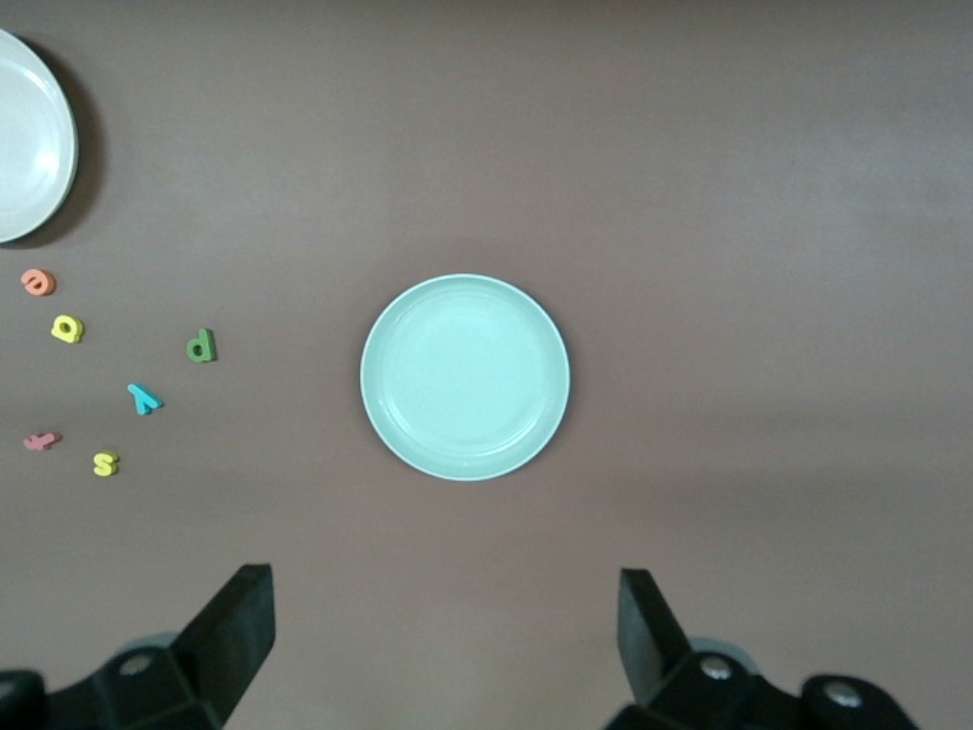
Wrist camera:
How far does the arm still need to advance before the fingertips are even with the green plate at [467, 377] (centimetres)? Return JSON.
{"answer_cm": 41.4}
